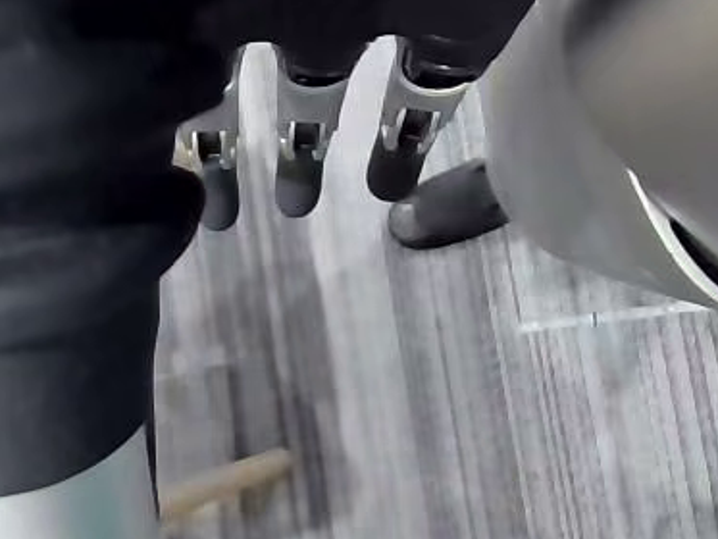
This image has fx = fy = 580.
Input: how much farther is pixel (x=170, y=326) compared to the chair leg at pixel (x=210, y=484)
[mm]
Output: ~200 mm
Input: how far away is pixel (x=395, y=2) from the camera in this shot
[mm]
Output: ~95 mm
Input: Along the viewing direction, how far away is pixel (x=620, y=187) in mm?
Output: ~212 mm
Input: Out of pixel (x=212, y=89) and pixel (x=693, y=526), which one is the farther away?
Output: pixel (x=693, y=526)
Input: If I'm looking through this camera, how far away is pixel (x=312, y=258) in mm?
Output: ~634 mm
